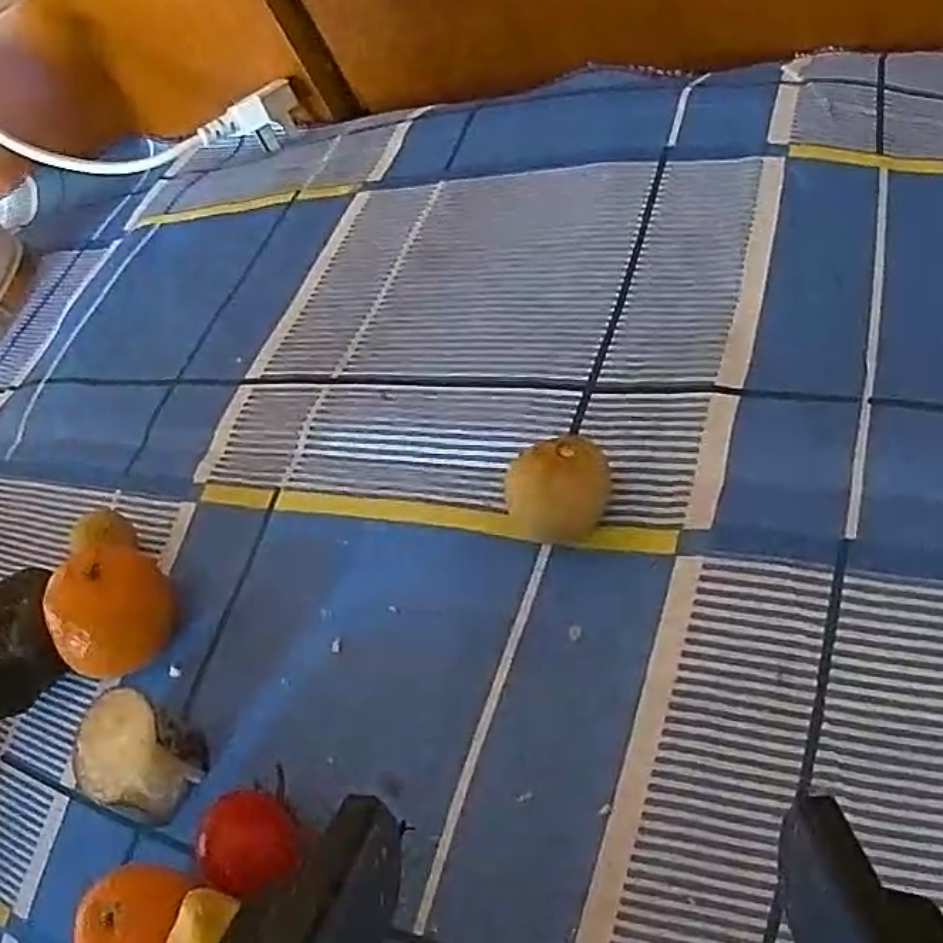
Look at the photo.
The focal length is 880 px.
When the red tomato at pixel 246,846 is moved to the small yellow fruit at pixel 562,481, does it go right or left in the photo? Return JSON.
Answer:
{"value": "right"}
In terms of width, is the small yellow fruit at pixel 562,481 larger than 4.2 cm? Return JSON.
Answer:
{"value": false}
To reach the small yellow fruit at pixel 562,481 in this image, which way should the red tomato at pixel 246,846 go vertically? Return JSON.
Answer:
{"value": "up"}
